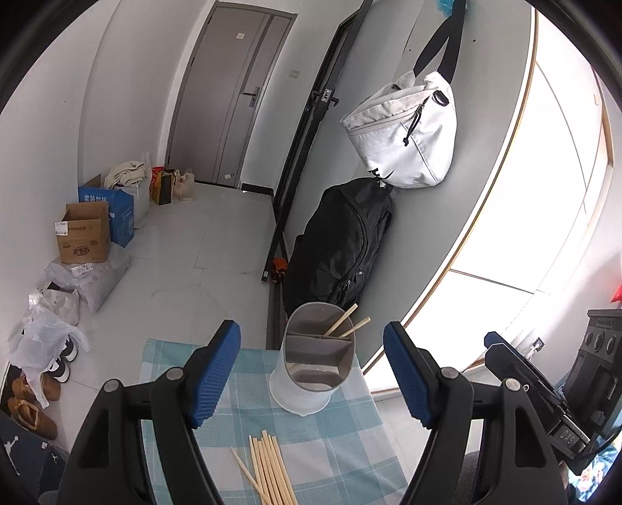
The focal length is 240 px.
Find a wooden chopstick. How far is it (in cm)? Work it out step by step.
Pixel: (353, 330)
Edges: (339, 338), (370, 318)
Size in the image = √((370 - 339)² + (338 - 318)²) = 37 px
True size ≈ 5.8 cm
Depth = focal length · true size / size in the image = 240 · 5.8 / 37 = 37.6 cm
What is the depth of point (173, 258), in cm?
119.8
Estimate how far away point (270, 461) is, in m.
0.276
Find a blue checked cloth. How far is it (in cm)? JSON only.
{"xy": [340, 456], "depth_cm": 31.1}
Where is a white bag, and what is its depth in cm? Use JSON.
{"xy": [402, 130], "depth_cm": 36.2}
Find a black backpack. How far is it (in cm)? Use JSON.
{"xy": [331, 262], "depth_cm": 57.1}
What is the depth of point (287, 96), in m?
1.917
